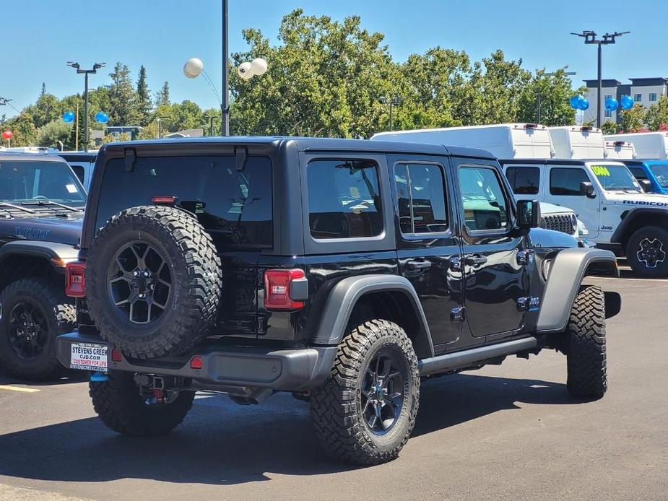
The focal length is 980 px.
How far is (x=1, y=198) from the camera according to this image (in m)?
9.93

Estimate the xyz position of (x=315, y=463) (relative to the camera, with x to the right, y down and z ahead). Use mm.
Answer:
(-111, 1313, 6066)

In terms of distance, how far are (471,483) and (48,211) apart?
19.5 ft

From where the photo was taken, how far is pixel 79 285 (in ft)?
20.6

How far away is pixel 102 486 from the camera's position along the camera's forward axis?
18.1ft

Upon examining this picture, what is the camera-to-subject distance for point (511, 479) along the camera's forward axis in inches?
221

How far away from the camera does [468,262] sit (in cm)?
685

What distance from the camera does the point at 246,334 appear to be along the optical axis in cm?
560

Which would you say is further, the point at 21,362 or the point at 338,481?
the point at 21,362

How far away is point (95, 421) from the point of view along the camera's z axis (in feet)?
23.8

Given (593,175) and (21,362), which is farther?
(593,175)

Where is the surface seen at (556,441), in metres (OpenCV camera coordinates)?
(1.48, 1.27, 6.56)

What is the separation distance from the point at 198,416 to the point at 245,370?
7.13ft

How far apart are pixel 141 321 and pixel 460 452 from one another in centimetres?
220

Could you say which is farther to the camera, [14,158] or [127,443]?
[14,158]

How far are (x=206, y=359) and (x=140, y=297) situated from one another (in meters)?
0.54

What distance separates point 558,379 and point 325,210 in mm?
3960

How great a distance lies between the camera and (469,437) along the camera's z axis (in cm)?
669

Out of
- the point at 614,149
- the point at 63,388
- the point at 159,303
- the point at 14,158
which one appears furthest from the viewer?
the point at 614,149

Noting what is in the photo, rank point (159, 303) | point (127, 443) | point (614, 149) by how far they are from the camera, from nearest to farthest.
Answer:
point (159, 303) → point (127, 443) → point (614, 149)

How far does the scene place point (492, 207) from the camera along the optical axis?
7.39 meters

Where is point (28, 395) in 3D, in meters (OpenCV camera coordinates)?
(-2.57, 1.22, 8.27)

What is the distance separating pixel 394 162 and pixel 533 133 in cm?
1433
